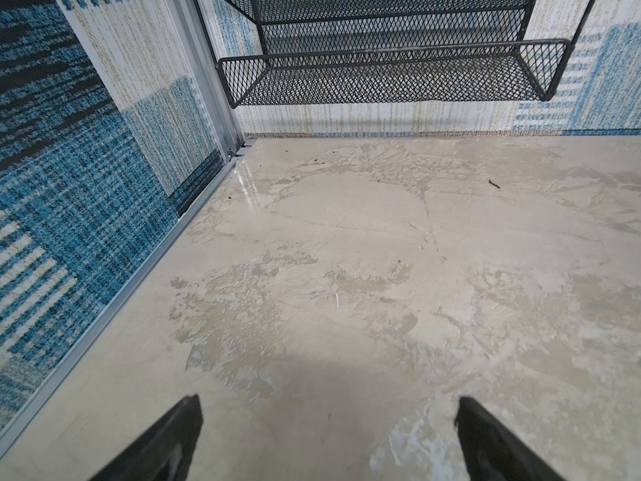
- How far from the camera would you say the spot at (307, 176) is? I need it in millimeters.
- 345 millimeters
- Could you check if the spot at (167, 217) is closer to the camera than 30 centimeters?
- Nope
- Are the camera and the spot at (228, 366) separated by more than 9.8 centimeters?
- Yep
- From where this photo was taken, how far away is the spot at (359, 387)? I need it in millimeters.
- 172 millimeters
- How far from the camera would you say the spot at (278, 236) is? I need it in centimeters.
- 27.5 centimeters
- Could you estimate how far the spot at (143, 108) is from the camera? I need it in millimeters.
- 331 millimeters
